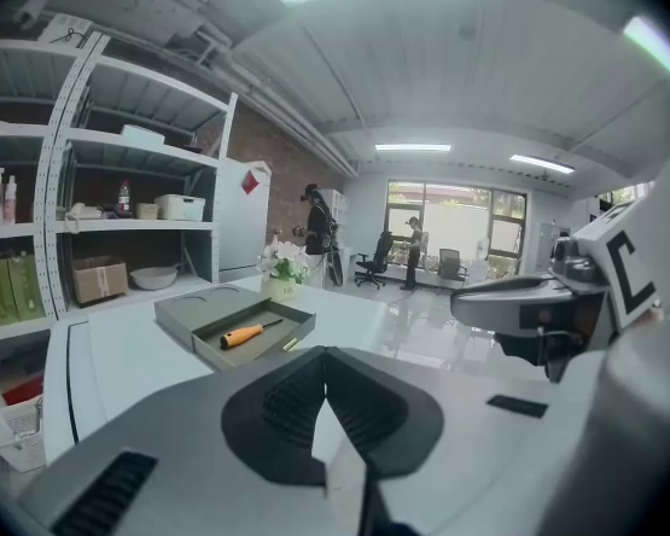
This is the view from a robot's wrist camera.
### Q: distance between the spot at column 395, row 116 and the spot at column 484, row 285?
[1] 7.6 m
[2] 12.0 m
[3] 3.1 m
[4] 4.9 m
3

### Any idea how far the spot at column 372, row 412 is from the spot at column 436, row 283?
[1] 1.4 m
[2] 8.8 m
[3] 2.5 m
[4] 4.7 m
4

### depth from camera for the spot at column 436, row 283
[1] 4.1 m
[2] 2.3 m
1

